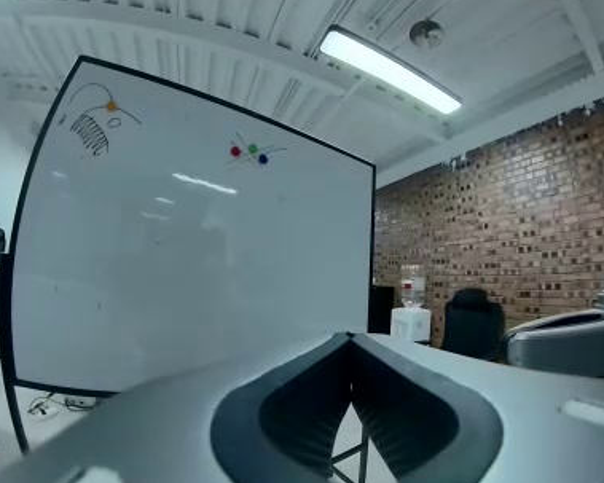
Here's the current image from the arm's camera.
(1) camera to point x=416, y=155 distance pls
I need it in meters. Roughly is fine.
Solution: Roughly 2.7 m.
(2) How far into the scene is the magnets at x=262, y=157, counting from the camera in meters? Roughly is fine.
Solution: Depth: 0.8 m.
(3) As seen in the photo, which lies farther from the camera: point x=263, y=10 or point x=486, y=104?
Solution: I think point x=486, y=104.
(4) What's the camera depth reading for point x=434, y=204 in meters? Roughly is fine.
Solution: Roughly 2.4 m from the viewpoint.
